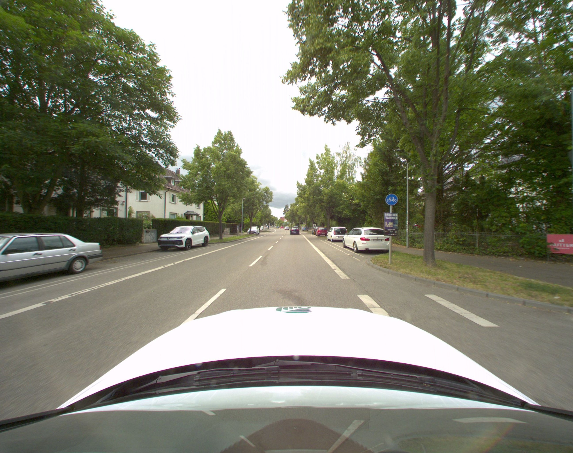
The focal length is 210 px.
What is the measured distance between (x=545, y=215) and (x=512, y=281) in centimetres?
601

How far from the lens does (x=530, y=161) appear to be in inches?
329

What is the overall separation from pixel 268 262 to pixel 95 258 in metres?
6.44

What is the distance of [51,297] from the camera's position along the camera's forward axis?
4736 mm

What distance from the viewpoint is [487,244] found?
9683 millimetres

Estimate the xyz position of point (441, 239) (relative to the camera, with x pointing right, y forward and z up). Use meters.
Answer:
(9.49, 13.46, -0.86)

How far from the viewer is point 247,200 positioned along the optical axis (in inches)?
1511

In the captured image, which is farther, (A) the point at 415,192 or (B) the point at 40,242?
(A) the point at 415,192

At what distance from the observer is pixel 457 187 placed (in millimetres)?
12204

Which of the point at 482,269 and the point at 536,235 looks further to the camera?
the point at 536,235

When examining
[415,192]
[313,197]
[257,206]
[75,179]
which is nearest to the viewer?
[75,179]

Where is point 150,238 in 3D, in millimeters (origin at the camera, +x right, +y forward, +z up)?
(-11943, 18333, -1090)

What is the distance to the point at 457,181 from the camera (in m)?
11.7

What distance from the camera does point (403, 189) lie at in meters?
16.7

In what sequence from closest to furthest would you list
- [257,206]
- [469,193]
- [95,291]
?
[95,291] → [469,193] → [257,206]

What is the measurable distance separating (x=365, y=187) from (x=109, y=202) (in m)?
17.9

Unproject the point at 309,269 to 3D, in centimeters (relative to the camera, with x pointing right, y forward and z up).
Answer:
(69, 769, -155)

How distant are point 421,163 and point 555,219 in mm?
6193

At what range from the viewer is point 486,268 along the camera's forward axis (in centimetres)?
697

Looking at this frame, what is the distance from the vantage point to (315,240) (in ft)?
73.5

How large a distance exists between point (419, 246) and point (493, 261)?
4733 mm

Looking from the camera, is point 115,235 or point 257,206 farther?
point 257,206

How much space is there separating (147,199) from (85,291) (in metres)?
29.0
